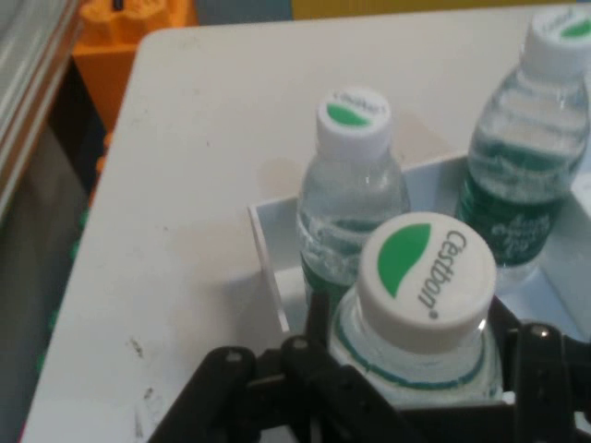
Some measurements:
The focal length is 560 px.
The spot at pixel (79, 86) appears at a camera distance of 984 millimeters.
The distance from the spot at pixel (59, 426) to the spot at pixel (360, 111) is 275 millimeters.
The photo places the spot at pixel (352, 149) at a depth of 232 millimeters.
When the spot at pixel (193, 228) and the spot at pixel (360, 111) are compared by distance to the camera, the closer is the spot at pixel (360, 111).
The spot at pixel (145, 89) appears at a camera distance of 564 millimeters.
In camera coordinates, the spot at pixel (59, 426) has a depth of 353 millimeters.
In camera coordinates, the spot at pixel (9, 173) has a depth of 578 millimeters.
